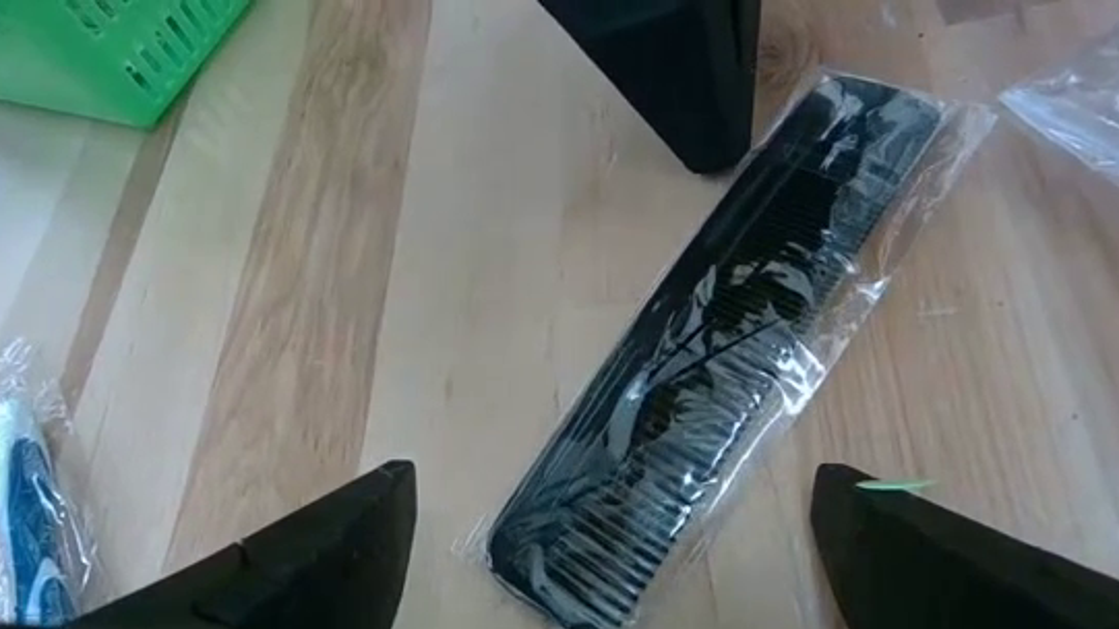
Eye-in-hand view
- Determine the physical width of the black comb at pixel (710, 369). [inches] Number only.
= 1.4
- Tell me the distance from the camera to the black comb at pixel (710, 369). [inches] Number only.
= 5.0
